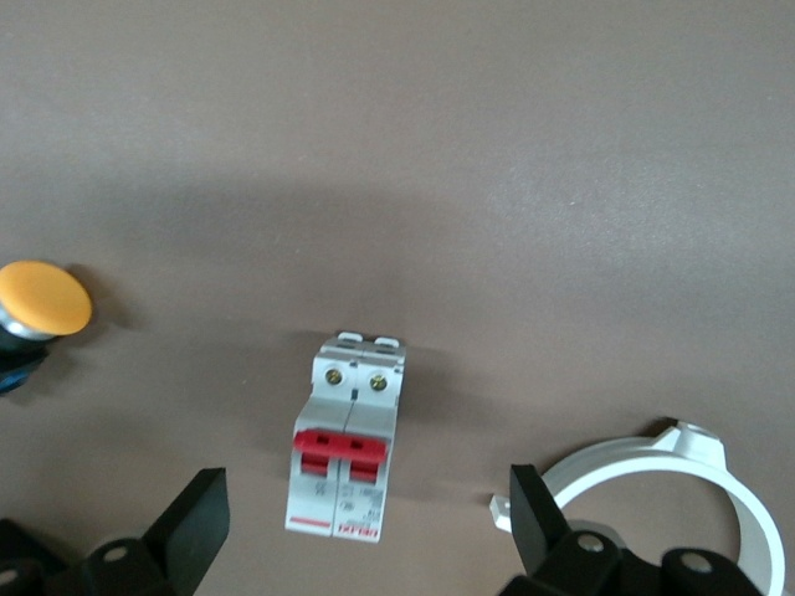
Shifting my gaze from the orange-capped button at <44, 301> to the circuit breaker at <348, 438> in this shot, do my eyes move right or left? Right
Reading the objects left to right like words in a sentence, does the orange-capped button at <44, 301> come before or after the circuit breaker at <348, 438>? Before
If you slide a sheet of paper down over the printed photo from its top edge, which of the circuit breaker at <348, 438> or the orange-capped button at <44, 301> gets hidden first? The orange-capped button
